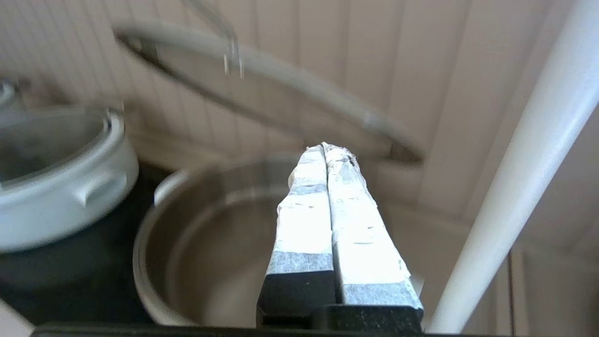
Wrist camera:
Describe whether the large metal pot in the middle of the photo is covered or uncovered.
The large metal pot is uncovered, with its inside visible.
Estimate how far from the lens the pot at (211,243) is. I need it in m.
approx. 0.486 metres
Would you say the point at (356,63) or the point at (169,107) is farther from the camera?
the point at (169,107)
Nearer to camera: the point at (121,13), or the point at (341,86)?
the point at (341,86)
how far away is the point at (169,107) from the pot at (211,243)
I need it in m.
approx. 0.376 metres
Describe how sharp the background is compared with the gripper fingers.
The background is blurry, while the gripper fingers are in sharper focus.
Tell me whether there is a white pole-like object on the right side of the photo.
Yes, there is.
